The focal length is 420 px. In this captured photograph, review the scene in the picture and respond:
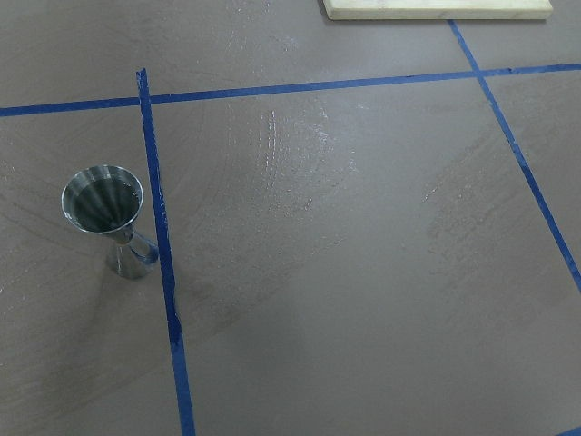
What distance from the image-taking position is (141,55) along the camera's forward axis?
0.455 metres

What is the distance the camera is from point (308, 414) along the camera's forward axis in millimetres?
340

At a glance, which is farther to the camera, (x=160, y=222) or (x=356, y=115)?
(x=356, y=115)

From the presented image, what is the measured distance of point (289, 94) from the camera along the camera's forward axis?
1.531 feet

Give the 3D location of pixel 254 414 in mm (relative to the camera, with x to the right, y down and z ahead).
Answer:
(-29, 154, 334)

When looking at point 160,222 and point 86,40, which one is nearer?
point 160,222

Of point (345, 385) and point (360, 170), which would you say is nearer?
point (345, 385)

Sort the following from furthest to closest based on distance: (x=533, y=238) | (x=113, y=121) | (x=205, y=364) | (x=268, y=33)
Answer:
(x=268, y=33) → (x=533, y=238) → (x=113, y=121) → (x=205, y=364)

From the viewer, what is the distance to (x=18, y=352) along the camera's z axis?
324 millimetres

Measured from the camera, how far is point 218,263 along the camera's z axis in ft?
1.240

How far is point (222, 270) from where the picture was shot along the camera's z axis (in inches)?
14.81

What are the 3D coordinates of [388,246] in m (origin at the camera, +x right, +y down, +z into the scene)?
(0.096, 0.026, 0.412)

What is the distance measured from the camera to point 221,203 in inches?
15.81

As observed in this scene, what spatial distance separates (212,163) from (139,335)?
0.174 metres

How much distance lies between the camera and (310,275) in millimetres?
387

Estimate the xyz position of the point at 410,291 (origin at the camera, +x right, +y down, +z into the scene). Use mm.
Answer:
(113, 67, 398)

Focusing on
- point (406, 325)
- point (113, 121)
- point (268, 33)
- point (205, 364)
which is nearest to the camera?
point (205, 364)

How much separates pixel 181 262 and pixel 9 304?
0.137m

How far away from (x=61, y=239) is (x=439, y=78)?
1.476 ft

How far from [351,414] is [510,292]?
20.1 cm

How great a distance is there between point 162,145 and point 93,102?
0.277 feet

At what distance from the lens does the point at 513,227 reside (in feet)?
1.462

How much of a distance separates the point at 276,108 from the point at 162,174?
0.143 metres
